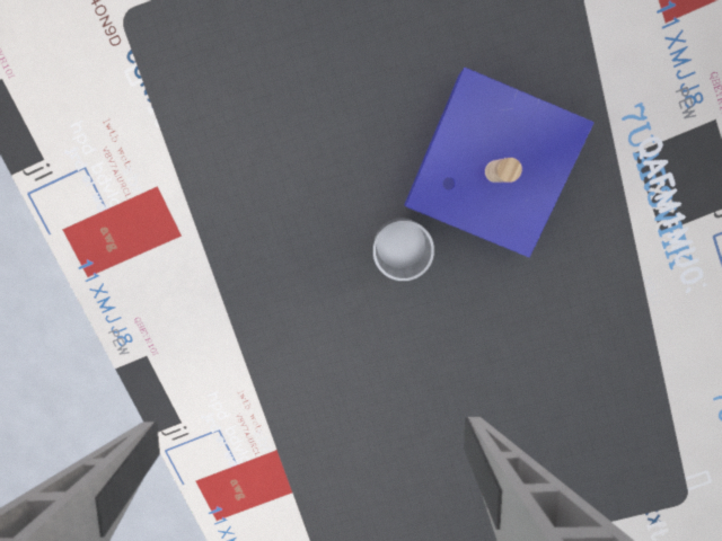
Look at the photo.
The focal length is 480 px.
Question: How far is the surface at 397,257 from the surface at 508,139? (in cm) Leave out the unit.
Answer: 13.6

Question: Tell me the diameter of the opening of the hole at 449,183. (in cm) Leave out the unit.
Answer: 1.0

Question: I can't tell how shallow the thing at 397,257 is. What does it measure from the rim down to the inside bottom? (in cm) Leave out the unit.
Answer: 4.3

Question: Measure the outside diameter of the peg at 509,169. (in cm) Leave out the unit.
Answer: 1.8

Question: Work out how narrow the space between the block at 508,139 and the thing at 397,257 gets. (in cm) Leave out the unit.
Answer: 0.9

